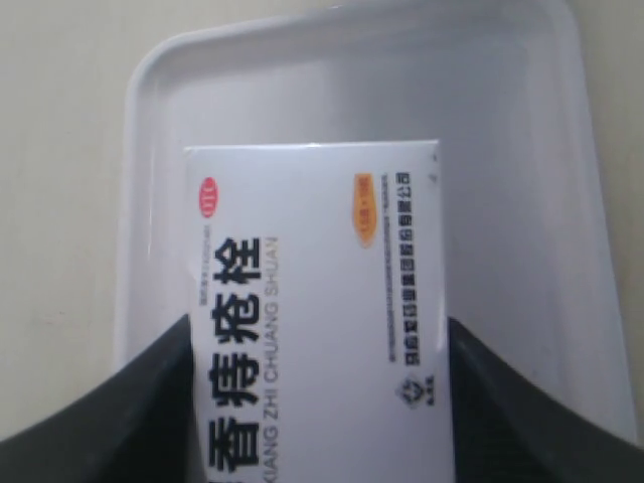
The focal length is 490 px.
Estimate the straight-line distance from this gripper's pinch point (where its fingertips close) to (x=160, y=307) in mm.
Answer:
125

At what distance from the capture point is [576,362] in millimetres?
174

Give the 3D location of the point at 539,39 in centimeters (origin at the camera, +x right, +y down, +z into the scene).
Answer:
(8.6, -7.0, 19.6)

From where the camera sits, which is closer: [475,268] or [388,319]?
[388,319]

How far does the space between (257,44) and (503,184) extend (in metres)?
0.126

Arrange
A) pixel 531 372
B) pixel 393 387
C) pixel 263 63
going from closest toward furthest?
pixel 393 387 < pixel 531 372 < pixel 263 63

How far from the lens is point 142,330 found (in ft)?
0.726

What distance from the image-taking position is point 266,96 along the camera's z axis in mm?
224

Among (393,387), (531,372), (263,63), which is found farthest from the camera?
(263,63)

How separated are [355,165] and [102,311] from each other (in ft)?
0.586

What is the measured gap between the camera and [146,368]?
0.084 m

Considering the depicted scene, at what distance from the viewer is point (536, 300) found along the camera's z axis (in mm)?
180

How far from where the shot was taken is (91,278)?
23.6 centimetres

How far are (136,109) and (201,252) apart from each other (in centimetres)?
16.6

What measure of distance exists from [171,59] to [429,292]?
7.64 inches

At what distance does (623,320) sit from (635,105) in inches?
3.11

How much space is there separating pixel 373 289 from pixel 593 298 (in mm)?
118

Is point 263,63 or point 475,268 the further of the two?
point 263,63

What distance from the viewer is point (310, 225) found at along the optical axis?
9.8 centimetres

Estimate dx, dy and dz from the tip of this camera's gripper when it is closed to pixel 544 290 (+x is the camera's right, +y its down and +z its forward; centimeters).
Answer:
(8.0, -0.6, 6.1)

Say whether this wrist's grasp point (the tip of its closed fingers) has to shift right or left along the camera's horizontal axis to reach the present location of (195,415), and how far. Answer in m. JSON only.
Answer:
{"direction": "left", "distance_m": 0.025}

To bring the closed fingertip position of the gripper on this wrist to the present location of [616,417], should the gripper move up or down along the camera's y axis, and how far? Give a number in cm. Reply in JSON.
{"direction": "down", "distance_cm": 3.5}

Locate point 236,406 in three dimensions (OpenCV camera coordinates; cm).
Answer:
(-1.6, 3.5, 9.3)

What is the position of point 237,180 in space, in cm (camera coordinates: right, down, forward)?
(-1.7, -0.8, 10.1)

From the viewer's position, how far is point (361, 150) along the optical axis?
0.100 m

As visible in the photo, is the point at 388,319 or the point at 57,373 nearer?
the point at 388,319

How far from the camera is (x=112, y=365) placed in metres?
0.225
